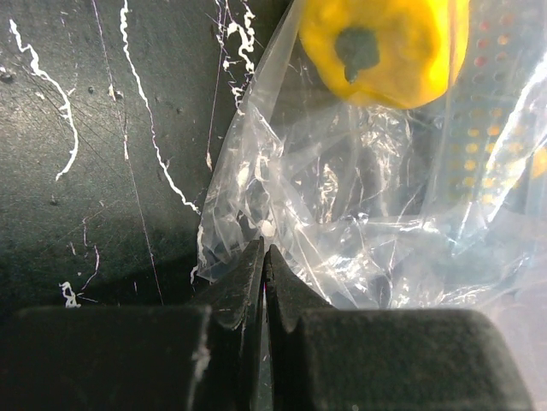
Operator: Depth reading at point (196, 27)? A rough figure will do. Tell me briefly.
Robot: That's 12 centimeters.
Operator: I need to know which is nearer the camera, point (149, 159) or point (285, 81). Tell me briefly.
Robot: The nearer one is point (149, 159).
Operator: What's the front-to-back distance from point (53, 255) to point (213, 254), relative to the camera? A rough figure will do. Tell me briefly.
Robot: Just about 4 centimeters.
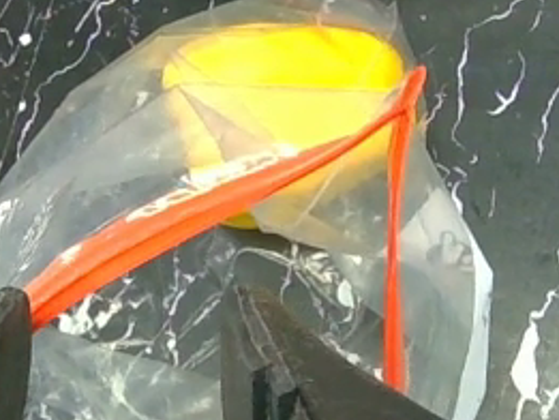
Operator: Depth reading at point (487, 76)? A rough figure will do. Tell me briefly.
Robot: That's 34 centimeters.
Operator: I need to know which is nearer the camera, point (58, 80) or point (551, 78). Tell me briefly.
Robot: The nearer one is point (551, 78).
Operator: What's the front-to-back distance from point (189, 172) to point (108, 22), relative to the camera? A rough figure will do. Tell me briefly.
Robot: Just about 13 centimeters.
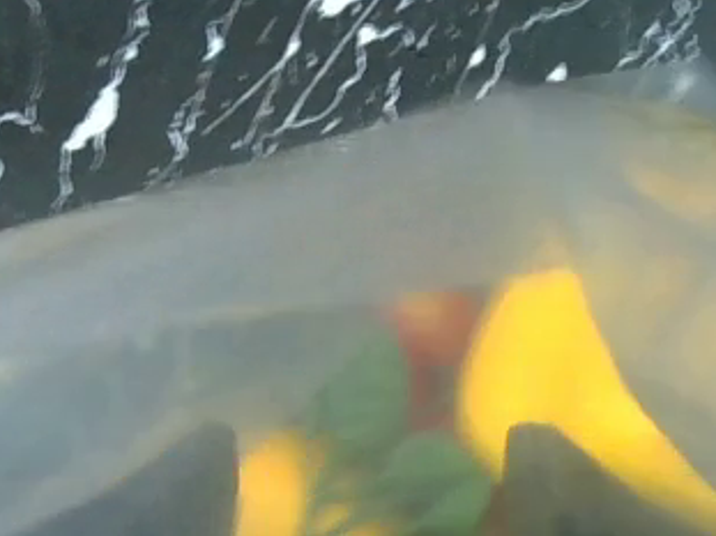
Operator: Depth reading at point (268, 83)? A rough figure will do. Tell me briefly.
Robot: That's 32 centimeters.
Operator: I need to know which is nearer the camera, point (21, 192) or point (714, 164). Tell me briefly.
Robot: The nearer one is point (714, 164).
